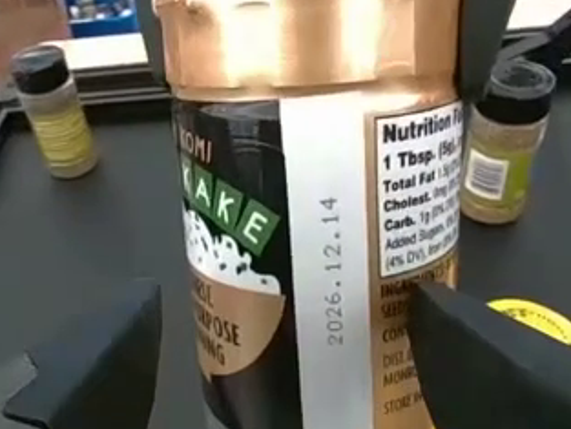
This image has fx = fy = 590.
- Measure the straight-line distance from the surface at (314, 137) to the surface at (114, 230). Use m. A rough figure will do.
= 0.37
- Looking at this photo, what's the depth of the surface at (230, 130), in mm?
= 104
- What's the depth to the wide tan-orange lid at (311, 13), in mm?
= 95
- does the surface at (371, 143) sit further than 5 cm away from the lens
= yep
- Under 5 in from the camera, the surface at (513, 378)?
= yep
